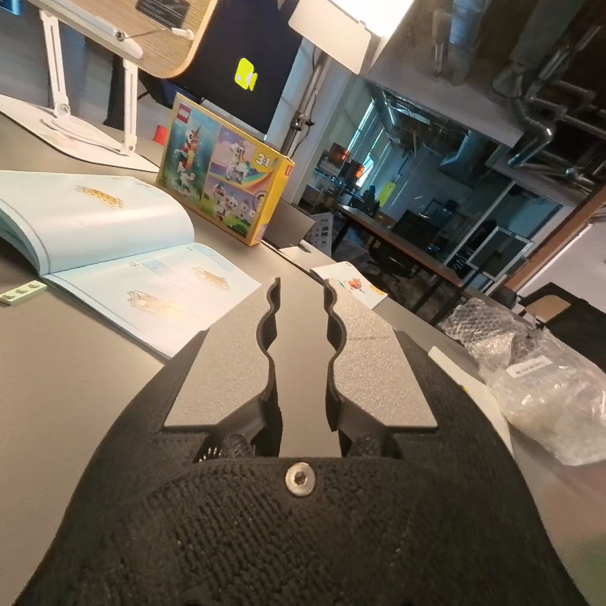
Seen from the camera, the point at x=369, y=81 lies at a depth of 434.5cm.
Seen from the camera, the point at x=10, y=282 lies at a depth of 17.1cm.
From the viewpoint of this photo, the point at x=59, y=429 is 12.3cm away.
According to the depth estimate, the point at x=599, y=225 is 488.6cm from the camera.
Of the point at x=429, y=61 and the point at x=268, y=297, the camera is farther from the point at x=429, y=61.
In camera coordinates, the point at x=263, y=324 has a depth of 9.9cm.
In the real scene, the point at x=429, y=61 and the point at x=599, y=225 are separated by 446.9cm, point to point.
